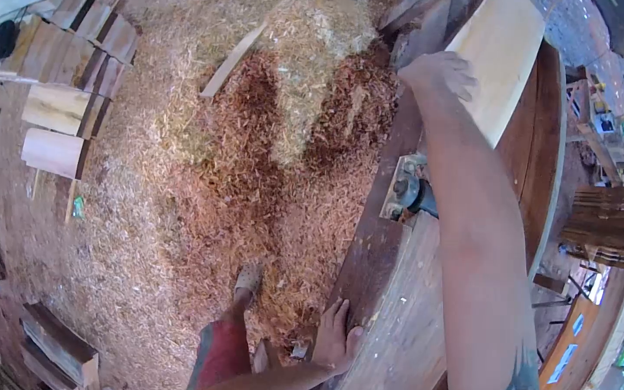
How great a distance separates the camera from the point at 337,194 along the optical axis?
0.909 meters

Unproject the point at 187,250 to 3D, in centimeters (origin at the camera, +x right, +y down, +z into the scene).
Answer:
(-54.4, 23.7, 106.4)

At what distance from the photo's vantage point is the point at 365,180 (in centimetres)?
91.2

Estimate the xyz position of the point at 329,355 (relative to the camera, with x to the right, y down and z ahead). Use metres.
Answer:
(0.035, 0.320, 0.465)

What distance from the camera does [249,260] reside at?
108.8 cm

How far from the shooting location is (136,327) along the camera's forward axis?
3.597ft

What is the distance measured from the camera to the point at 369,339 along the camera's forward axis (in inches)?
19.39

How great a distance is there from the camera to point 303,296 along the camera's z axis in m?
1.019

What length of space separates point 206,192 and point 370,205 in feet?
1.937

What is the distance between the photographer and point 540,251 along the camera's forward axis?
16.83 inches

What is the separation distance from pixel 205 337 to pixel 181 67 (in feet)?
2.935

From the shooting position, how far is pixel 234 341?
69.9 cm

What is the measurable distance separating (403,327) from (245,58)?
0.913m

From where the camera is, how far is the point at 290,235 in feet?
3.443

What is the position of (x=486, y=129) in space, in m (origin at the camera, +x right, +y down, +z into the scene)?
(0.340, -0.135, 0.434)

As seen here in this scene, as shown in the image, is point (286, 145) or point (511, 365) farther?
point (286, 145)

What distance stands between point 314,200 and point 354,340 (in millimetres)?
556

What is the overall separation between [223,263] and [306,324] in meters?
0.453

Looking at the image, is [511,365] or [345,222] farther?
[345,222]

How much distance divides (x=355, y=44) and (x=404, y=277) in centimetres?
77.3
